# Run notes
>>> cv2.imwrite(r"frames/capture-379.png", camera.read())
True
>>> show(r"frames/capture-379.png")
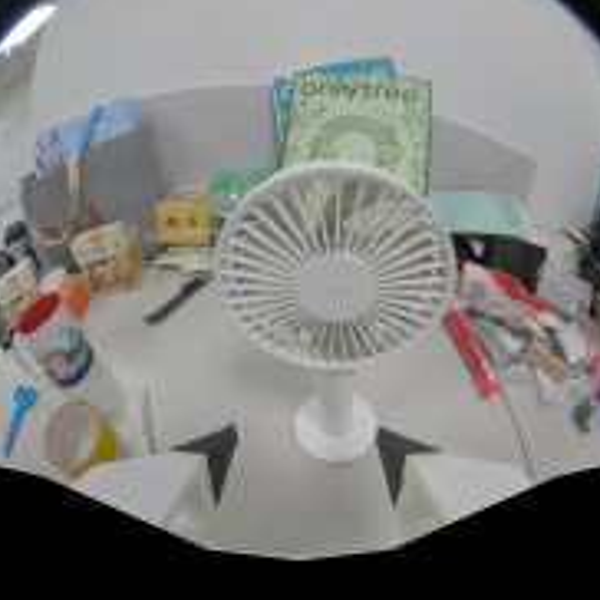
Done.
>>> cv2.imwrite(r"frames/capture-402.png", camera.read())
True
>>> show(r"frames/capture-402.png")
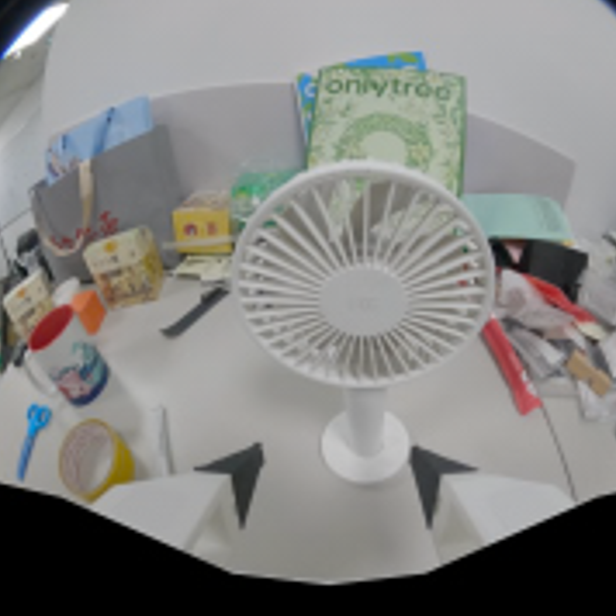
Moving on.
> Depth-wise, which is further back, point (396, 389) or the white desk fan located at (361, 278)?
point (396, 389)
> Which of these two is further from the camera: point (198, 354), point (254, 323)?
point (198, 354)
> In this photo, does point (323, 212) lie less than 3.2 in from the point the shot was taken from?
no
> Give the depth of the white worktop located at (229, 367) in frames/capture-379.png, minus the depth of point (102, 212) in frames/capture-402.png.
-3.1 in
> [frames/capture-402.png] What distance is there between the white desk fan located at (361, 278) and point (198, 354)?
~10.6 in
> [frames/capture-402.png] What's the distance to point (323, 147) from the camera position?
~14.2 in
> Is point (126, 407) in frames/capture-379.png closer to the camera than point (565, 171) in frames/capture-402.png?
yes
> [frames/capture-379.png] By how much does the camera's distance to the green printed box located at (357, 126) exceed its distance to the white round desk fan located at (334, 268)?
~8.6 in
